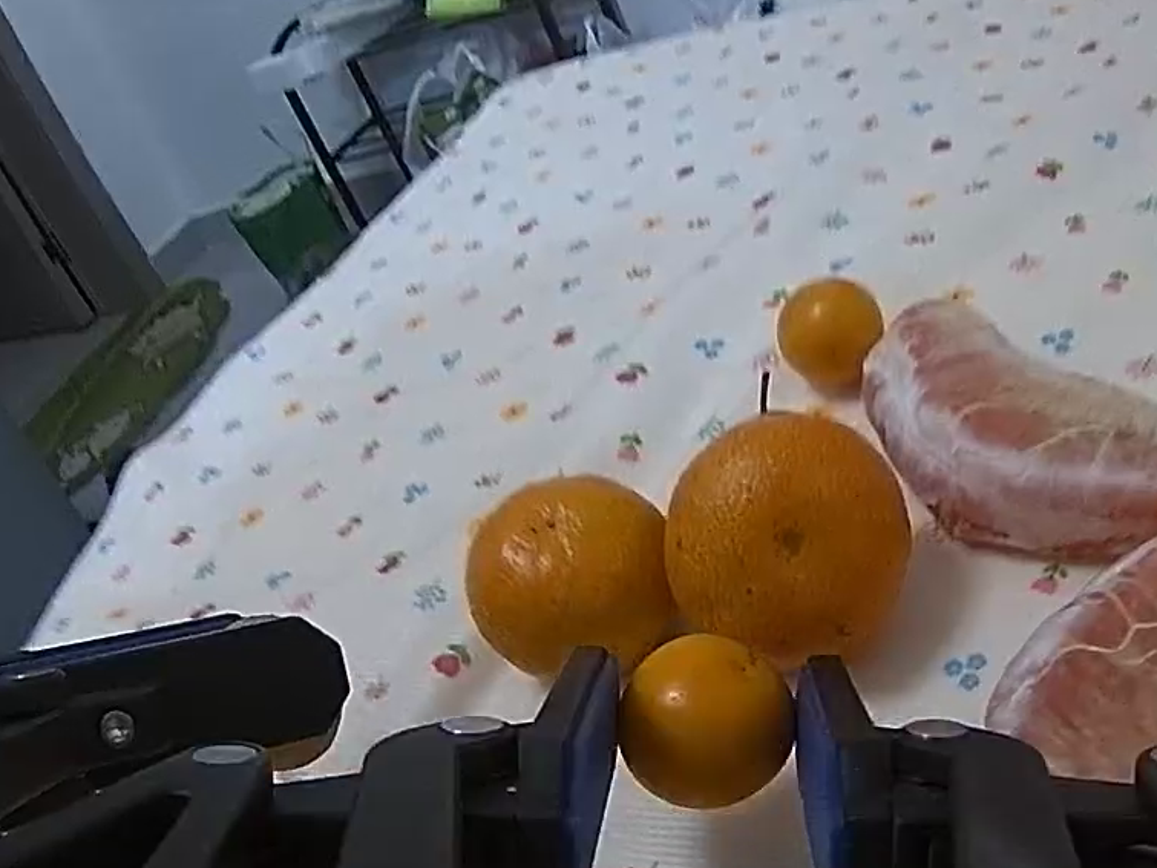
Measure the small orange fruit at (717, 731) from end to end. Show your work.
Real size ≈ 2.0 cm
Opposite edges: (633, 675), (778, 772)
Size in the image = √((778 - 633)² + (772 - 675)²) = 174 px
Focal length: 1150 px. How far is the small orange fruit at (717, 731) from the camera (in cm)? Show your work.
Distance from the camera = focal length · real size / size in the image = 1150 · 2.0 / 174 = 13.2 cm
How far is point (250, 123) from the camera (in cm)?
240.6
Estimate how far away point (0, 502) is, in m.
1.358
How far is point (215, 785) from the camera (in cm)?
8.1
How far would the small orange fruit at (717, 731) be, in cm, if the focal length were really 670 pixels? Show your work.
Distance from the camera = focal length · real size / size in the image = 670 · 2.0 / 174 = 7.7 cm
